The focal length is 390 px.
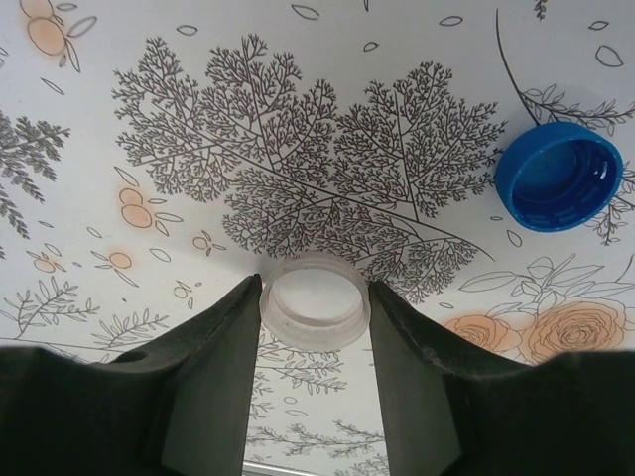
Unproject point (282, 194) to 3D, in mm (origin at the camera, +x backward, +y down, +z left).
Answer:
(-133, -14, 13)

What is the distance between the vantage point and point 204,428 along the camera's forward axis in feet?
0.245

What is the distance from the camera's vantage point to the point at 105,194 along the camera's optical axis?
13.8 cm

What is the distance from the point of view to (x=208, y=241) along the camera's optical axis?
5.75 inches

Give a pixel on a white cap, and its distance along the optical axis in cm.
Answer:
(316, 306), 15.9 cm

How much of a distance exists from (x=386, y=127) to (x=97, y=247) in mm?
118

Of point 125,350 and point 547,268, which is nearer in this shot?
point 547,268

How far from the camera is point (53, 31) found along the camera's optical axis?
0.358 ft

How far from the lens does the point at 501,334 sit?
0.532ft

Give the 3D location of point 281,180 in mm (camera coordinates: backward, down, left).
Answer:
(-130, -18, 13)

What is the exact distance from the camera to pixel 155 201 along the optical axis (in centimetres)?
13.8

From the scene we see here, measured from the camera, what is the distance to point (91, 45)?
0.110 metres

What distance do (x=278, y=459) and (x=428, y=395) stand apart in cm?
20.0

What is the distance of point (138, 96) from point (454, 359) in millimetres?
113

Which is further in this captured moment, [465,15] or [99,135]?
[99,135]

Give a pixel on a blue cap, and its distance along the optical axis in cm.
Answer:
(560, 177), 12.0 cm

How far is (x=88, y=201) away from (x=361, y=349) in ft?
0.408

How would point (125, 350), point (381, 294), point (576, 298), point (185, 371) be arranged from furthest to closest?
point (125, 350), point (576, 298), point (381, 294), point (185, 371)

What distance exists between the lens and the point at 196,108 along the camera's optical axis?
0.389 ft
